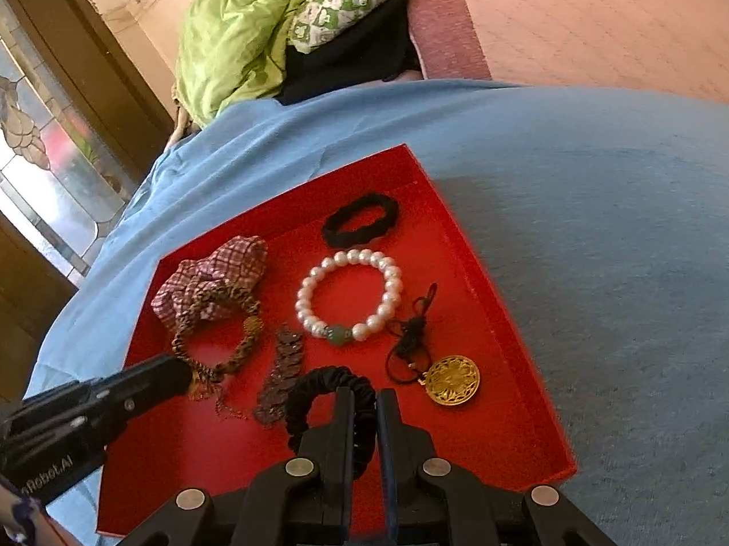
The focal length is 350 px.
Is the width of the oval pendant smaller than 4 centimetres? yes
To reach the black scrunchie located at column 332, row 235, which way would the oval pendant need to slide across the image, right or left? left
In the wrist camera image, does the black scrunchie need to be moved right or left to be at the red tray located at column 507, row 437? right
